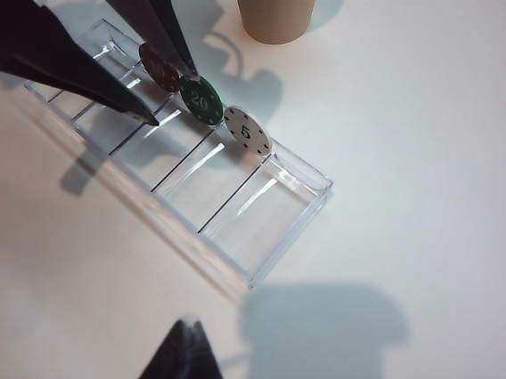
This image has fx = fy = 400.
Question: Would moving the gripper 400 mm in its pointing direction leave it still before the green chip? (Y/N)
Answer: N

Question: aligned with the green chip within 40 mm? (Y/N)
Answer: Y

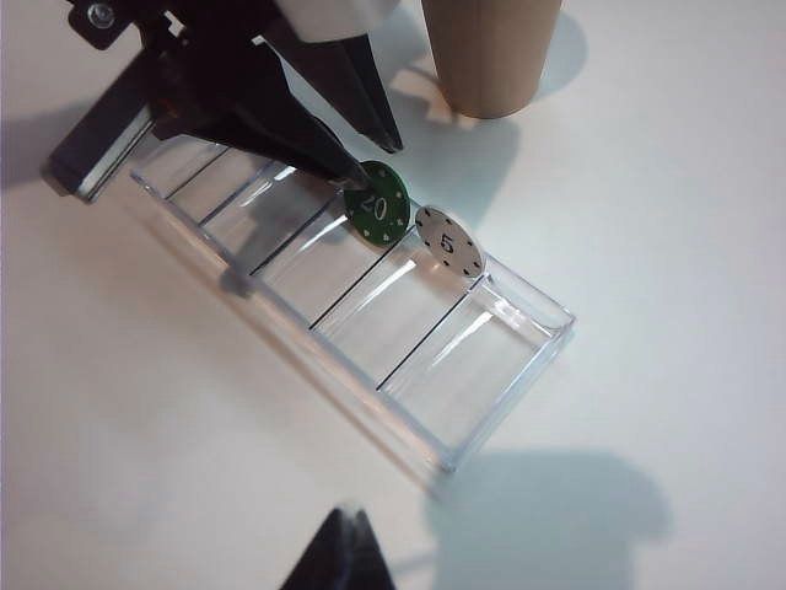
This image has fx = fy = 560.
Question: Would moving the gripper 100 mm in its pointing direction leave it still before the cup? (Y/N)
Answer: Y

Question: aligned with the green chip within 37 mm? (Y/N)
Answer: Y

